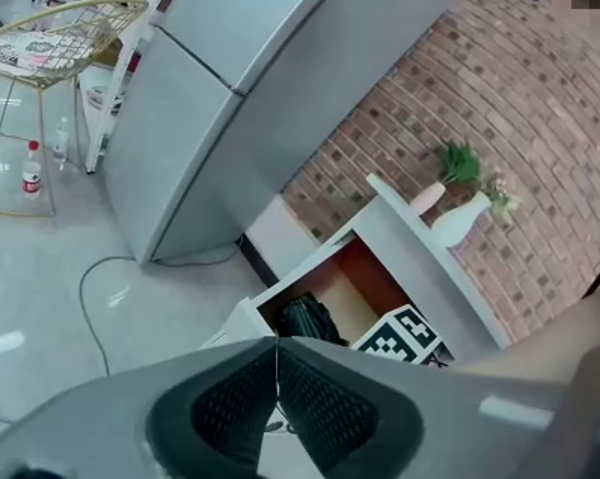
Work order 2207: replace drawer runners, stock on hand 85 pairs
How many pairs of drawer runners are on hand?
85 pairs
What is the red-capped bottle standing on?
The floor
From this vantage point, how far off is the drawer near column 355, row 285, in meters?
~0.51 m.
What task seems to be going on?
Reaching toward an open drawer
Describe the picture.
A tilted view past a gripper shows an open drawer with a dark item and a black-and-white patterned marker, beside a grey fridge and a brick-patterned wall with vases in front of it.
